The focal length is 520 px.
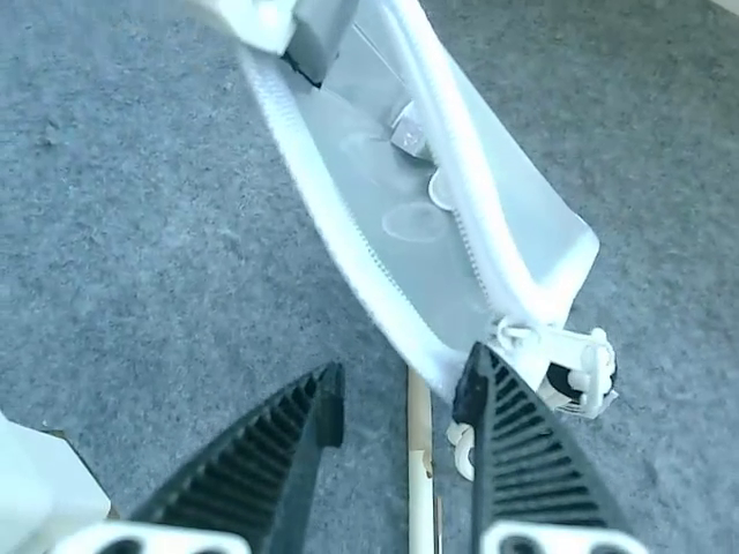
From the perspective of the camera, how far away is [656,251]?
251 mm

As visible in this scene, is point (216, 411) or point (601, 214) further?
point (601, 214)

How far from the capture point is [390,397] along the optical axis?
8.87 inches

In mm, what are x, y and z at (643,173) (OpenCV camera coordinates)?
(133, -53, 266)

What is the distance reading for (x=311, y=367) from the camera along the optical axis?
0.23 meters

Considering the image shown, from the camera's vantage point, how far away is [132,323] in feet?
0.78

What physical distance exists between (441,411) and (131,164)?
19.7cm

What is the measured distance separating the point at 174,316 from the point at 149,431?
1.98 inches

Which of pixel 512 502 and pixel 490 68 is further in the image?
pixel 490 68

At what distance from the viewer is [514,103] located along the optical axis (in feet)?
0.92

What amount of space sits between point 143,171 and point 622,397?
0.25m

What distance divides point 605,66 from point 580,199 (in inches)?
3.43

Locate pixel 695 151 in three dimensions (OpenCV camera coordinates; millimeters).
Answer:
(162, -65, 271)

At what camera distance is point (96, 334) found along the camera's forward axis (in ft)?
0.77

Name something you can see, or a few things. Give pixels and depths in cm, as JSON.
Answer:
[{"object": "thin beige pencil", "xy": [422, 463], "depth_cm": 21.4}]

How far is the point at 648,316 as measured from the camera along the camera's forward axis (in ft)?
0.78

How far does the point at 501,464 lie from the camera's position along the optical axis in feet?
0.30

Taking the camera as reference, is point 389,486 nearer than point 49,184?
Yes
